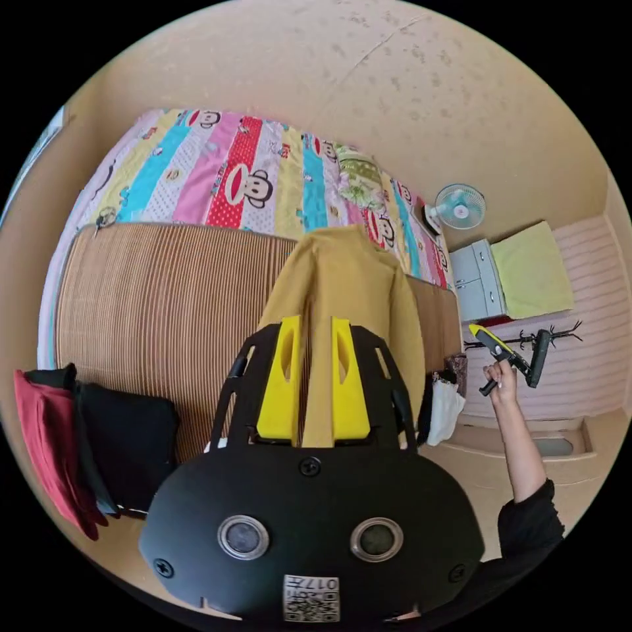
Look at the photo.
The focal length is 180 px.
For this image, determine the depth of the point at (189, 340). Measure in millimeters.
360 millimeters

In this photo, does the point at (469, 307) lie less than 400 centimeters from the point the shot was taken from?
yes

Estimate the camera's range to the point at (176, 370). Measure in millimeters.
337 millimeters

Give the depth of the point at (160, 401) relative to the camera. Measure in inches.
10.3 inches

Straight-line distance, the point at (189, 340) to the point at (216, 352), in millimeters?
70 millimeters

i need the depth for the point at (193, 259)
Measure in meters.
0.382 meters

